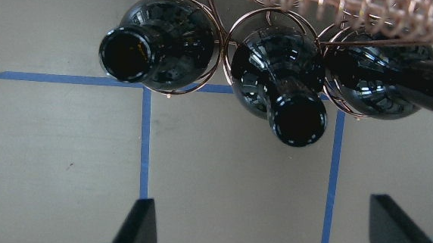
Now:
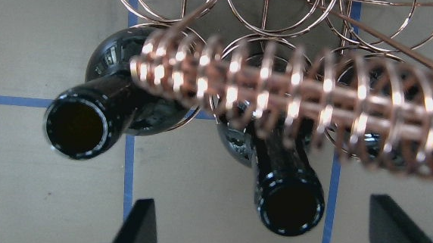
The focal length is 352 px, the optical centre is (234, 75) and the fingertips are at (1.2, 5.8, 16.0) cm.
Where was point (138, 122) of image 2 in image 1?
[162, 73]
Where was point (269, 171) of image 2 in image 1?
[278, 96]
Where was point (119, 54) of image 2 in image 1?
[145, 16]
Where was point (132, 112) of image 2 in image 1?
[160, 59]
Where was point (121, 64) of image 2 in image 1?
[149, 21]
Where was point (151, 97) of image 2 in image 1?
[175, 49]
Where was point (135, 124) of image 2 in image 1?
[159, 76]
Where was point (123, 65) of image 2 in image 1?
[150, 22]
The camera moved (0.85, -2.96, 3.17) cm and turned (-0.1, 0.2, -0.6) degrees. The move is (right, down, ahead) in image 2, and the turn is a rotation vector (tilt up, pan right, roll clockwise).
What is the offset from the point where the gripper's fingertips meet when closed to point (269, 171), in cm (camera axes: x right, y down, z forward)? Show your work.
Match in image 1: (278, 96)
Lens distortion: small
Without the rotation = (278, 96) rotated by (0.1, -0.2, 0.6) degrees = (277, 96)
Disparity in y = 96 - 171 = -75 px
Pixels from centre = 96 - 75 = 21 px
Depth = (focal length · move down - pixels from centre · move ahead) / disparity = (352 · (-2.96) - 21 · 3.17) / (-75) = (-1041.92 - 66.57) / (-75) = -1108.49 / (-75) = 14.8 cm
Right of the camera = (x - centre x) · depth / focal length = (269 - 234) · 14.8 / 352 = 1.5 cm
Down from the camera = (y - centre y) · depth / focal length = (171 - 75) · 14.8 / 352 = 4.0 cm
Offset = (right, down, depth) - fingertips = (1.5, 4.0, 14.8) - (1.2, 5.8, 16.0) = (0.3, -1.8, -1.2) cm
Would closing now pinch that exact spot? no
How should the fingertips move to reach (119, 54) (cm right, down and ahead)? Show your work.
Match in image 1: (145, 16)
Lens distortion: small
Without the rotation = (145, 16) rotated by (0.1, -0.2, 0.6) degrees = (144, 14)
Disparity in y = 14 - 54 = -40 px
Pixels from centre = 14 - 75 = -61 px
Depth = (focal length · move down - pixels from centre · move ahead) / disparity = (352 · (-2.96) - (-61) · 3.17) / (-40) = (-1041.92 - (-193.37)) / (-40) = -848.55 / (-40) = 21.2 cm
Right of the camera = (x - centre x) · depth / focal length = (119 - 234) · 21.2 / 352 = -6.9 cm
Down from the camera = (y - centre y) · depth / focal length = (54 - 75) · 21.2 / 352 = -1.3 cm
Offset = (right, down, depth) - fingertips = (-6.9, -1.3, 21.2) - (1.2, 5.8, 16.0) = (-8.1, -7.1, 5.2) cm
Would closing now pinch that exact spot? no
